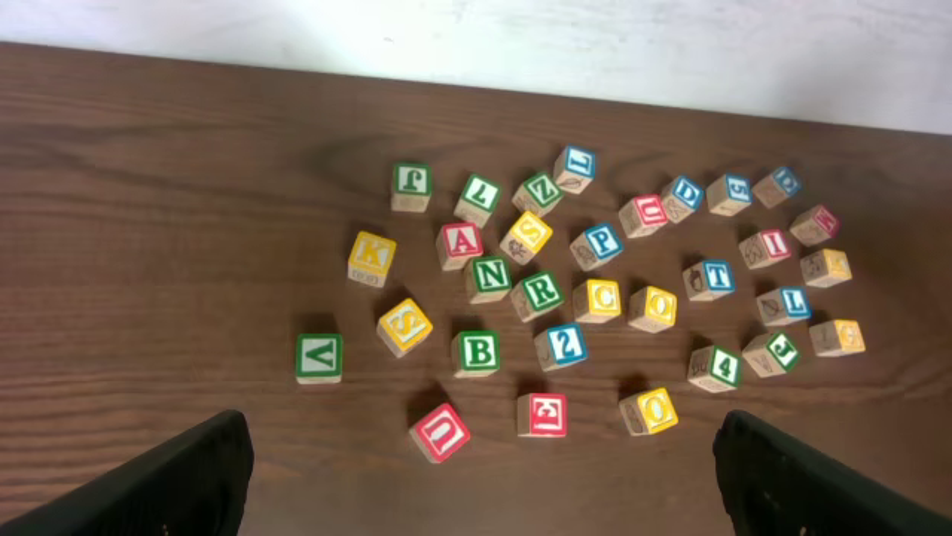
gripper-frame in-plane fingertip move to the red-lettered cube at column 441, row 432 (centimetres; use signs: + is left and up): (2.7, -17.9)
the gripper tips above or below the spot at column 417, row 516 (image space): above
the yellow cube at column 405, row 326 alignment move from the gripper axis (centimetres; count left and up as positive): (5.5, -12.4)
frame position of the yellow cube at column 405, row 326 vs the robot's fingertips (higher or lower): higher
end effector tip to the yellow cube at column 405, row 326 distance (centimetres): 26.8
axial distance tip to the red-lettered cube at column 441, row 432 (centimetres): 18.2
